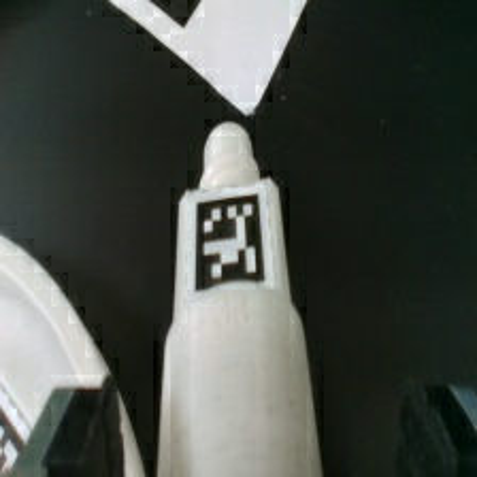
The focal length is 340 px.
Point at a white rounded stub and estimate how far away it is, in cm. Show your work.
Position in the image: (228, 160)
Opposite edges: (205, 157), (252, 151)
Span in pixels = √((252 - 205)² + (157 - 151)²) = 47 px
Physical span ≈ 1.7 cm
Depth = focal length × physical span / span in pixels = 340 × 1.7 / 47 = 12.3 cm
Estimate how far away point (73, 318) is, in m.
0.12
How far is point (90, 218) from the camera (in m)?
0.14
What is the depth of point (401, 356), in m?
0.12
